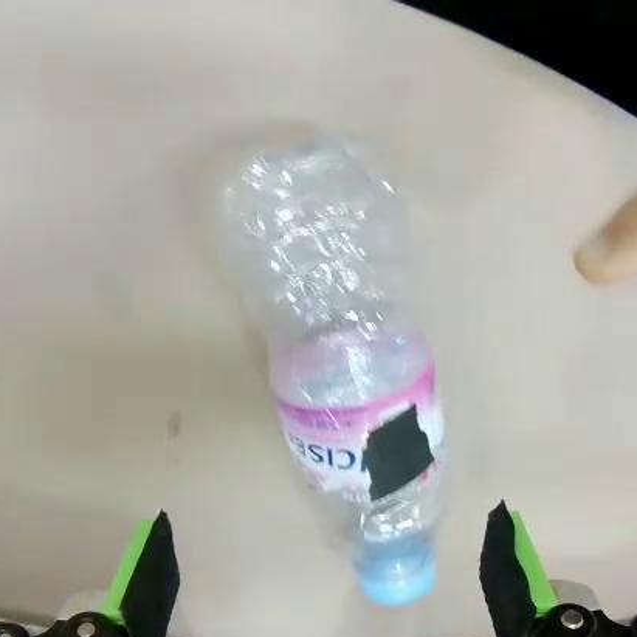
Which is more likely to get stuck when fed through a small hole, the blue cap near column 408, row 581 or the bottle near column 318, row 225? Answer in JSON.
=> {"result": "the bottle"}
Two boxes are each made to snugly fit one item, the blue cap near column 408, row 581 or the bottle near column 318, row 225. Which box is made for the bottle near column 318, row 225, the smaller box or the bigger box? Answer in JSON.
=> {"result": "the bigger box"}
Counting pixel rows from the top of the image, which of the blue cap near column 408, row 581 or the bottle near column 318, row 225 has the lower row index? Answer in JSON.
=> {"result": "the bottle"}
